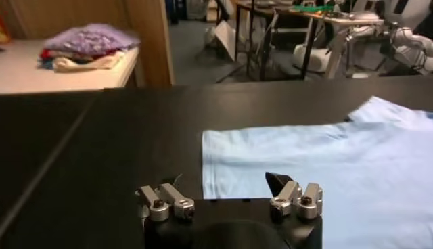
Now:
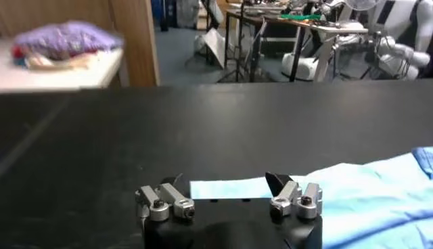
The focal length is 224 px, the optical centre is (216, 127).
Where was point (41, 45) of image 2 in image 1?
[66, 49]
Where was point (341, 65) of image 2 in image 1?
[355, 56]
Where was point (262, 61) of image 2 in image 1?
[273, 53]
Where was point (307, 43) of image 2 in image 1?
[319, 34]
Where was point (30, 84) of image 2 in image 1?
[58, 86]
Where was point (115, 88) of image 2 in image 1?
[134, 88]
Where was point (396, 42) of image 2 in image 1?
[413, 33]
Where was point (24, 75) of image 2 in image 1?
[51, 77]
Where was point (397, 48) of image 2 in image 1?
[414, 39]
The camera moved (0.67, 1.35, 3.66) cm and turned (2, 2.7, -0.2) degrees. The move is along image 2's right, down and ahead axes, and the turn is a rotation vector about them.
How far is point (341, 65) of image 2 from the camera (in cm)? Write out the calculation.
Match in image 1: (355, 56)
Lens distortion: small
Corrected for the turn = (355, 56) rotated by (-2, -2.7, 0.2) degrees = (340, 67)
Shift in y = 67 - 65 = 2 px, too small to triangulate
Depth by eye ≈ 341.4 cm
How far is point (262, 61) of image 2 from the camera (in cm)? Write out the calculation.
Match in image 1: (273, 53)
Lens distortion: small
Corrected for the turn = (273, 53) rotated by (-2, -2.7, 0.2) degrees = (262, 62)
Shift in y = 62 - 61 = 1 px, too small to triangulate
Depth by eye ≈ 347.2 cm
